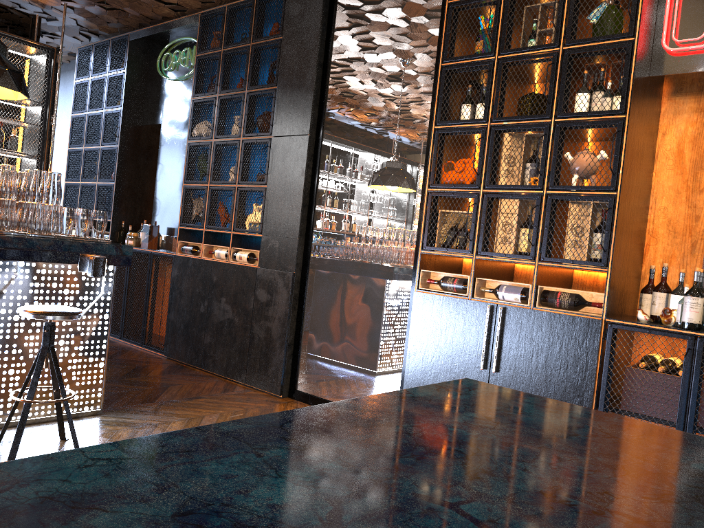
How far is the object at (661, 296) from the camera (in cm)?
348.0
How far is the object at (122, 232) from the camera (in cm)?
713.5
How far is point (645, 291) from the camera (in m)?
3.523
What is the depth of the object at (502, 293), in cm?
389.9
